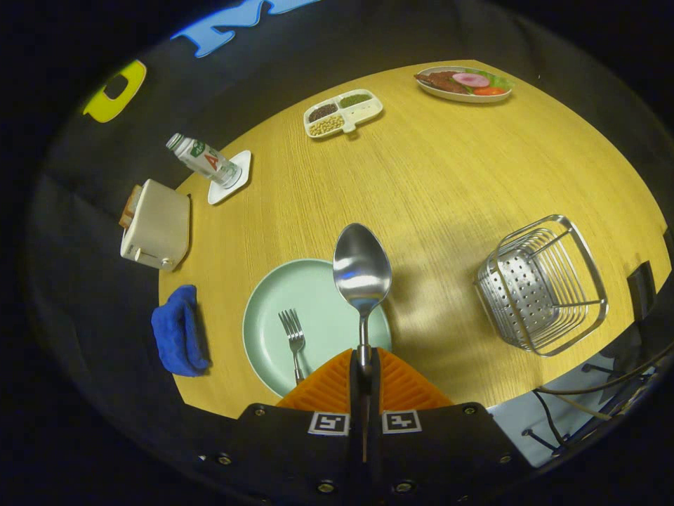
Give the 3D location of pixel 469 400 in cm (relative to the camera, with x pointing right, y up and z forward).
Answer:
(13.5, -18.5, 16.0)

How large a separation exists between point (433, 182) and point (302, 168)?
22.4 cm

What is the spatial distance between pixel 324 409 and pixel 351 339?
17.4 centimetres

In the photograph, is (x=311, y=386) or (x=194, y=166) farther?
(x=194, y=166)

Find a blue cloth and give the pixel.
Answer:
[179, 336]

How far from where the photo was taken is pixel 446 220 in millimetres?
237

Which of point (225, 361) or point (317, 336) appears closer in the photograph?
point (317, 336)

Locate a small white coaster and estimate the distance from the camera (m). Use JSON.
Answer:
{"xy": [222, 193], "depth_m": 0.437}

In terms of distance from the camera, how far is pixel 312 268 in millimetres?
277

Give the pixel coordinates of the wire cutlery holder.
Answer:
(543,284)

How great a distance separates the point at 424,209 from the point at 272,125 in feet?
1.576

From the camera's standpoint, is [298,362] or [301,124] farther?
[301,124]

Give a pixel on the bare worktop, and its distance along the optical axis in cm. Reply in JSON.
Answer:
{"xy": [444, 183], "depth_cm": 24.9}

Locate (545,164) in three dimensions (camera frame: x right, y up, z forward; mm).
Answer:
(281, 147, 185)

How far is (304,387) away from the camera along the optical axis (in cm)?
9.2

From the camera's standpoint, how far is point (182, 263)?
44.0cm

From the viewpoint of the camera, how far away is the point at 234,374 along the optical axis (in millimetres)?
298

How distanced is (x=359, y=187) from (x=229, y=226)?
263 mm

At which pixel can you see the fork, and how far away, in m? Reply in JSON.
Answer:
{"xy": [294, 341], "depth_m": 0.267}

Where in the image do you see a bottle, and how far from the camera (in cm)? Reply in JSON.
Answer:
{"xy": [203, 157], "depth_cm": 34.7}

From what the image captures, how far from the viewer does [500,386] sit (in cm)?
15.1

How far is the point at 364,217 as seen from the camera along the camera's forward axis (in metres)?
0.288

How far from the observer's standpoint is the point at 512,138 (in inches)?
8.67
